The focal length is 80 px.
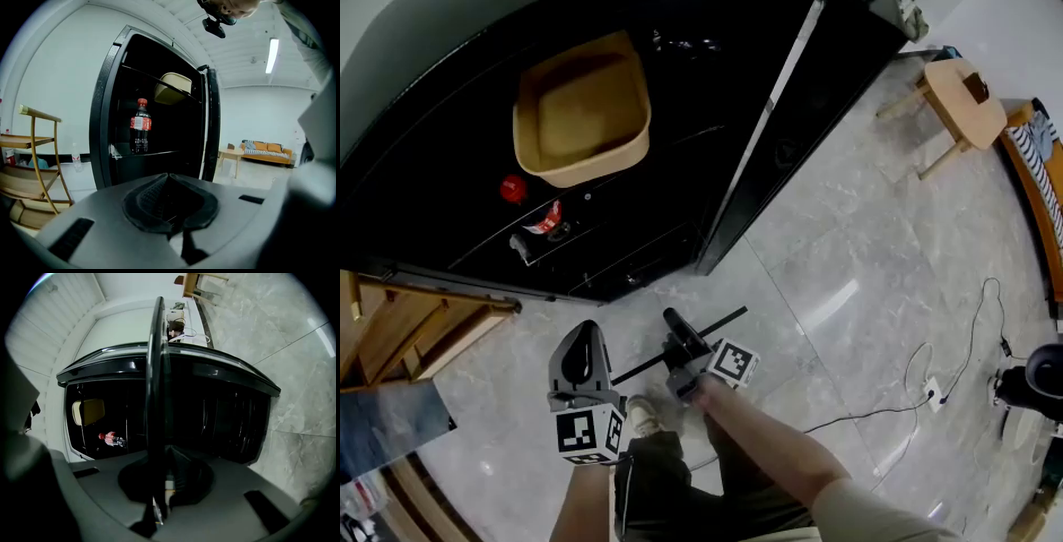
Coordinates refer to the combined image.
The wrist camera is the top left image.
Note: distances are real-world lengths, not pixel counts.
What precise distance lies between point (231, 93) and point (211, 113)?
11.938 feet

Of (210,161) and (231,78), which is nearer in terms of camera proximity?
(210,161)

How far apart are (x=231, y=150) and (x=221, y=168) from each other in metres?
0.625

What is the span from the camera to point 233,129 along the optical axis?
2.592 m

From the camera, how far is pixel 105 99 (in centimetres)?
12.3

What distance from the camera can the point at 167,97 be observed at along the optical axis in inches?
12.16

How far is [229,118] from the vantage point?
266.5cm

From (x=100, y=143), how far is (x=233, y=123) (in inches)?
144.45

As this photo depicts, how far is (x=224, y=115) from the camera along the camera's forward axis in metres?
2.794

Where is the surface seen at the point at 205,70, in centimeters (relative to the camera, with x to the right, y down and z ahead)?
(18.9, -33.0, 31.8)

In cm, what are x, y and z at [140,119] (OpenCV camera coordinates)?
(-7.6, -4.0, 21.1)

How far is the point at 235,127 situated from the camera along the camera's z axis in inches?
100.43

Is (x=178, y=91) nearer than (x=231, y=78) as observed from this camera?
Yes

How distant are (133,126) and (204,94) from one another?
1.065 ft

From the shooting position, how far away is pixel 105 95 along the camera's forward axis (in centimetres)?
12.2

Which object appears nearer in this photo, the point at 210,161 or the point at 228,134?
the point at 210,161

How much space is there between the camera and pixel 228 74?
6.662 ft
